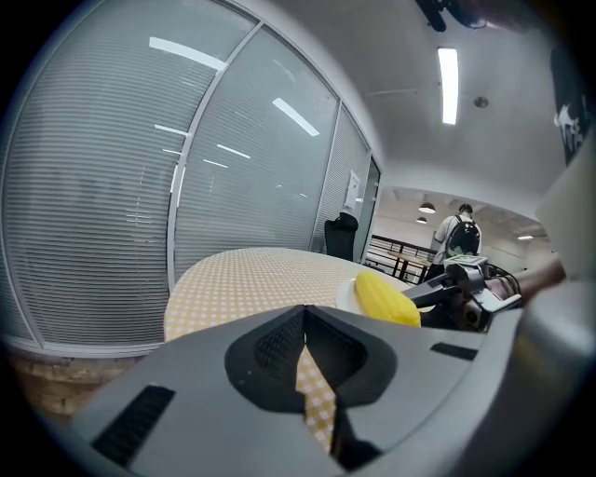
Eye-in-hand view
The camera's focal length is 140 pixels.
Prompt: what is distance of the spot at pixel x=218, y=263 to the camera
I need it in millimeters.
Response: I'd estimate 476 mm.

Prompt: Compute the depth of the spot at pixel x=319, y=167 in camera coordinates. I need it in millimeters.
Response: 1184 mm, roughly.

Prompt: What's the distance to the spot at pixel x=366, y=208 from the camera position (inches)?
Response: That's 99.4 in.

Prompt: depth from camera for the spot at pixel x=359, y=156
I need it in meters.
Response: Depth: 1.723 m.

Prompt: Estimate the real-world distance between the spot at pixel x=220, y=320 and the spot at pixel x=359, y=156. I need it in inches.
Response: ~87.5 in

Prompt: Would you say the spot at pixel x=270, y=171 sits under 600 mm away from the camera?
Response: nope

